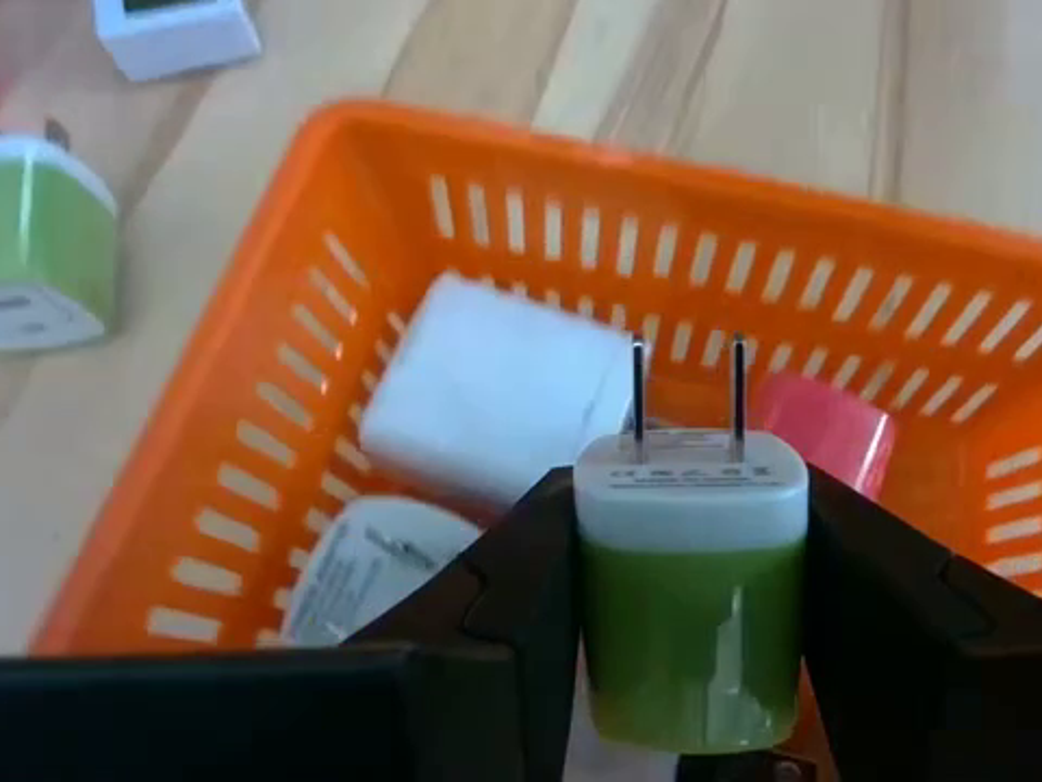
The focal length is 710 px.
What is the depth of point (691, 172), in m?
0.12
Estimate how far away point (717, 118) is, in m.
0.20
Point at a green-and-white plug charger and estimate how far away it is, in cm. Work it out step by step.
Position in the image: (689, 570)
Edges: (582, 548), (801, 543)
Span in the image = √((801 − 582)² + (548 − 543)²) = 219 px
True span ≈ 2.6 cm
Depth = focal length × true span / span in the image = 710 × 2.6 / 219 = 8.4 cm
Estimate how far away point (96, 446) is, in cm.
15.1
